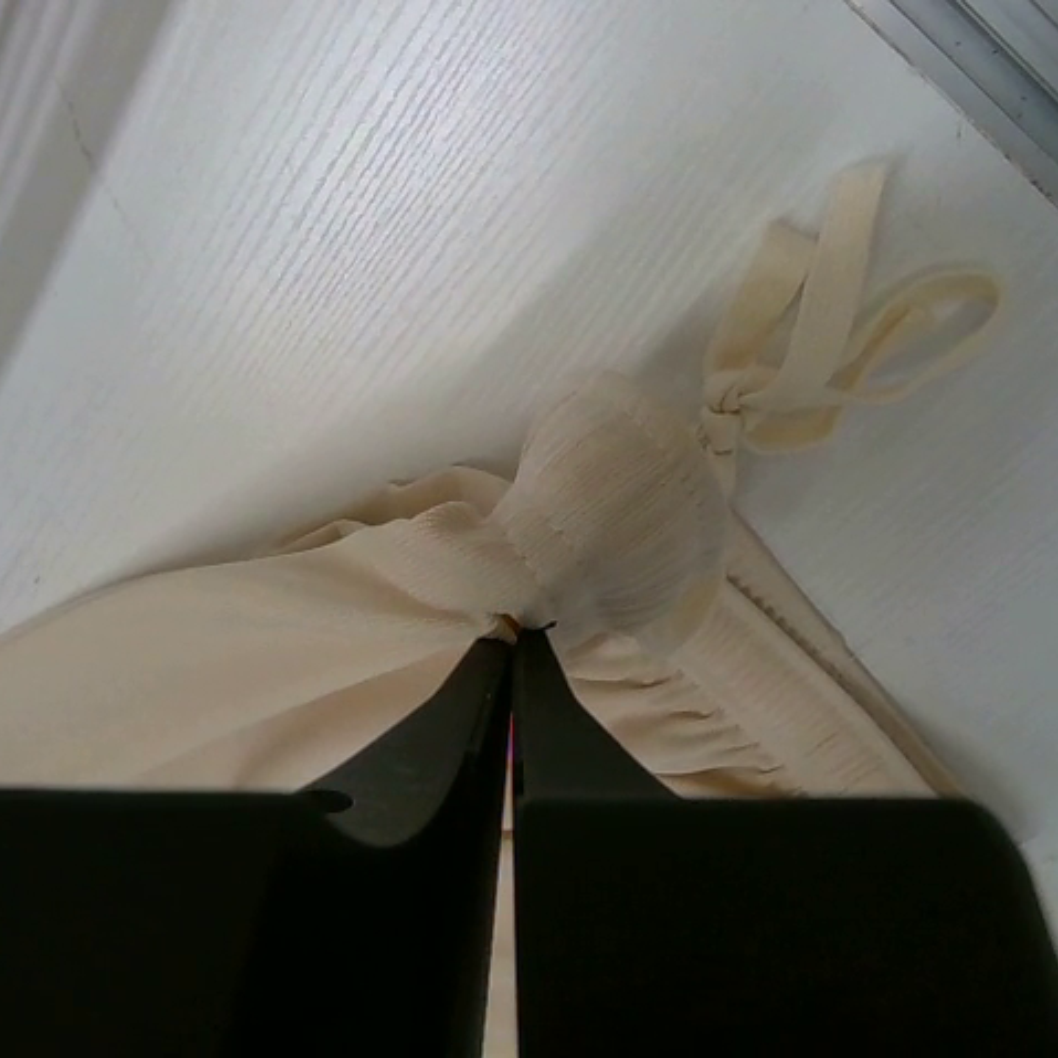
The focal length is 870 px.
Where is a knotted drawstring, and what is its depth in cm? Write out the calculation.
Position in the image: (758, 407)
Endpoints: (760, 246), (873, 402)
Size in the image = sqrt((873 - 760)^2 + (402 - 246)^2) = 193 px
Actual size: about 5.2 cm
Depth = focal length * actual size / size in the image = 870 * 5.2 / 193 = 23.4 cm
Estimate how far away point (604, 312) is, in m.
0.234
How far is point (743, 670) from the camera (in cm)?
26.5
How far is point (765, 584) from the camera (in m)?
0.257
